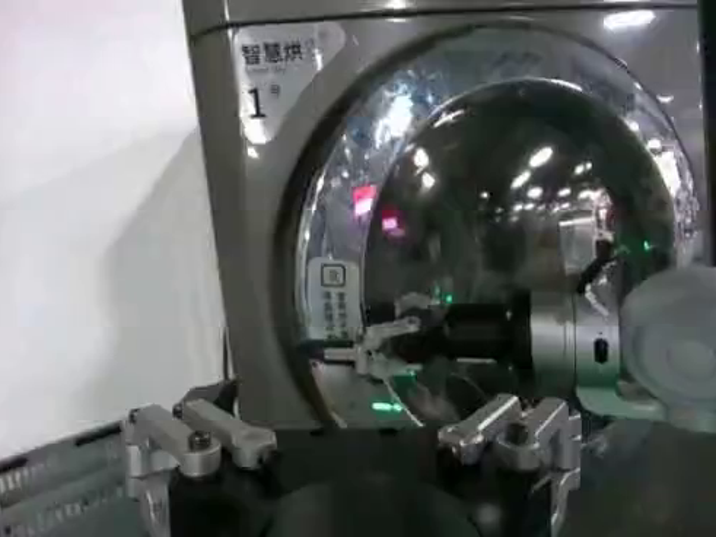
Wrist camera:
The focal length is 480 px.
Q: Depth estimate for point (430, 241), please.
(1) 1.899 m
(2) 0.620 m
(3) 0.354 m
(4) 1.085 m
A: (2) 0.620 m
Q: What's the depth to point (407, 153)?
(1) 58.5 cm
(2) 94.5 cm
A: (1) 58.5 cm
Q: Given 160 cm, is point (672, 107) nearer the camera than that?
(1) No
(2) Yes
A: (2) Yes
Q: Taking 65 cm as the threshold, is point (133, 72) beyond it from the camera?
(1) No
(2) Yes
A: (2) Yes
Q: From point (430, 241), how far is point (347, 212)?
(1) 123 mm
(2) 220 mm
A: (1) 123 mm
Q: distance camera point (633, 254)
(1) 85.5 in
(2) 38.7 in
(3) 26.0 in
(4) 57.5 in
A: (3) 26.0 in
